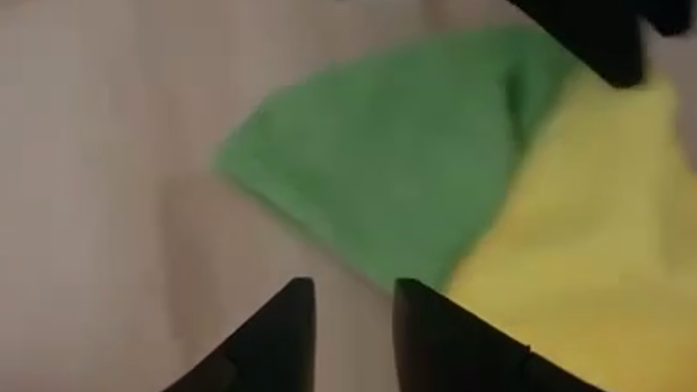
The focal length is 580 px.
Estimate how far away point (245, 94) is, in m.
0.271
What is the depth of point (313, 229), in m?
0.241
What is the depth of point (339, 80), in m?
0.237
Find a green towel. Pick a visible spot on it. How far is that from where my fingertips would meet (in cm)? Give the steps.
Where the fingertips would meet: at (364, 312), depth ≈ 11.0 cm
Green towel: at (396, 169), depth ≈ 23.0 cm
Forward = object depth - fingertip depth = 23.0 - 11.0 = 12.0 cm
Right of the fingertips ≈ 2.4 cm
Down from the fingertips ≈ -3.6 cm
Distance = √(forward² + right² + down²) = √(12.0² + 2.4² + (-3.6)²) = 12.8 cm
